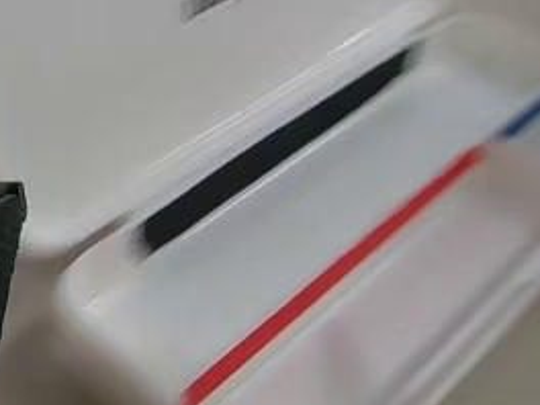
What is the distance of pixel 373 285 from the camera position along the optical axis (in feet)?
0.692

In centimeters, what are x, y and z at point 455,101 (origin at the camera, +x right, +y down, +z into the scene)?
(6.2, -3.4, 27.1)

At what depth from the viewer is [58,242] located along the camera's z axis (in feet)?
0.677

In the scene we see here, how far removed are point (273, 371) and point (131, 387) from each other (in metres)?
0.034

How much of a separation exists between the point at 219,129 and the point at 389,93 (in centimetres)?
7.0

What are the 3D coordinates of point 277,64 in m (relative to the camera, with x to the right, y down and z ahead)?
(0.002, -0.042, 0.244)

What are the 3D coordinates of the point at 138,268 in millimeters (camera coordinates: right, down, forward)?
(-35, 17, 214)

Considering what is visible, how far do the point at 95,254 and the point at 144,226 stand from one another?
0.017m

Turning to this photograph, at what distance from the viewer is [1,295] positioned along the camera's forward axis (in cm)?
9.2

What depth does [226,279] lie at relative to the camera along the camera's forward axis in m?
0.214

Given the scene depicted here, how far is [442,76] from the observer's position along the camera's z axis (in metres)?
0.282

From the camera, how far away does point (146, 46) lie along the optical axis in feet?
0.681

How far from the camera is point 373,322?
202 millimetres

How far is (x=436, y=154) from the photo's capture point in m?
0.252

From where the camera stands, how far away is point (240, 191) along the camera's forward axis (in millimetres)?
237
